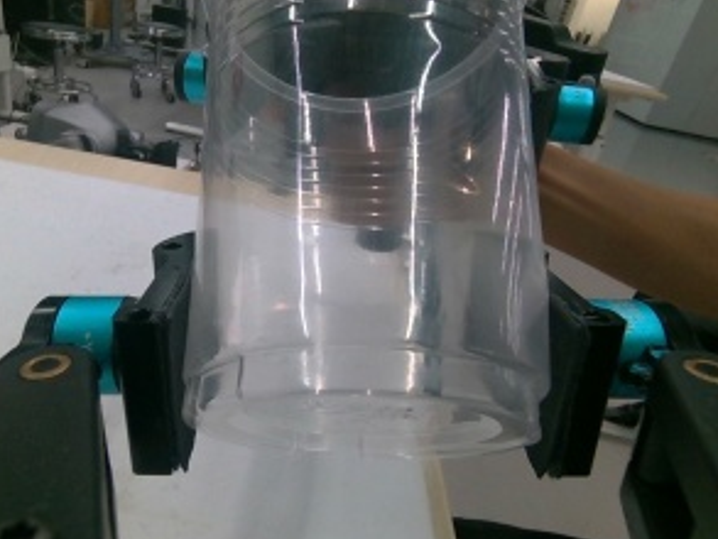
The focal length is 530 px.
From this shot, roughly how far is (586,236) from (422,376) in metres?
0.316

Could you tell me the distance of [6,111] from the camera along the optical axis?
231.7 cm

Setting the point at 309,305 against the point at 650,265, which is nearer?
the point at 309,305

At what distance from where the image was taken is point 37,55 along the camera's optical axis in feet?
8.836

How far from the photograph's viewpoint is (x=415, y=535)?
250 millimetres

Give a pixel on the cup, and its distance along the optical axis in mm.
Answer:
[366,219], 81 mm

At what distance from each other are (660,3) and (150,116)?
429.5 cm

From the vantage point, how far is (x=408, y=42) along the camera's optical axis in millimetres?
87

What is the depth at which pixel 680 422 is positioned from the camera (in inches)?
2.74

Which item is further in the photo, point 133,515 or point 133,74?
point 133,74

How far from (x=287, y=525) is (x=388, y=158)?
205 millimetres

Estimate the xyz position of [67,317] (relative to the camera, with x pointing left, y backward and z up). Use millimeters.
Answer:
(48, -82, -8)

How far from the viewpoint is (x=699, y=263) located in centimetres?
35.8

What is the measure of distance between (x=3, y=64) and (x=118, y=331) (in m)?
2.829

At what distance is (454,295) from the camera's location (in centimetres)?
8.1

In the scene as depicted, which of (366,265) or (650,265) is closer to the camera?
(366,265)

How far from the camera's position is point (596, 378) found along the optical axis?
87mm

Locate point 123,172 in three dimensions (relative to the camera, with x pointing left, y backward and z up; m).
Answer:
(0.267, -0.576, 0.110)
